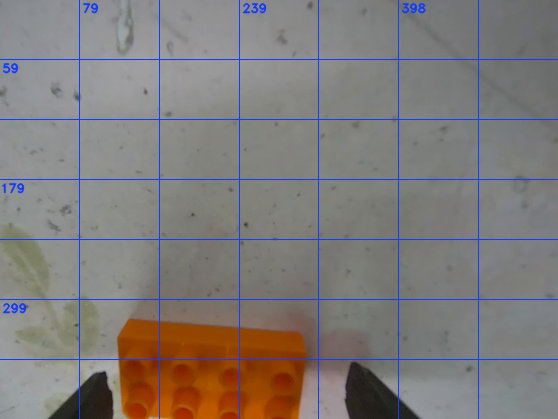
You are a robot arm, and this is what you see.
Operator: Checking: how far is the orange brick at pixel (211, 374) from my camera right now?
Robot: Roughly 9.2 cm
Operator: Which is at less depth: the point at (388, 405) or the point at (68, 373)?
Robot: The point at (388, 405)
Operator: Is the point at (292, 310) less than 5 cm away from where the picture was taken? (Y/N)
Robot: N
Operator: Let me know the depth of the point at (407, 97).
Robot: Roughly 9.2 cm
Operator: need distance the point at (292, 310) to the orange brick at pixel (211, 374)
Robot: Roughly 3.4 cm
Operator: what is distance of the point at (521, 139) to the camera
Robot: Roughly 9.9 cm
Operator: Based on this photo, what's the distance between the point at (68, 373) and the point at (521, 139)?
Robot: Roughly 17.0 cm
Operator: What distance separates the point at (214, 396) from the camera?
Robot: Roughly 9.4 cm
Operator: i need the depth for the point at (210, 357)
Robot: Roughly 9.2 cm
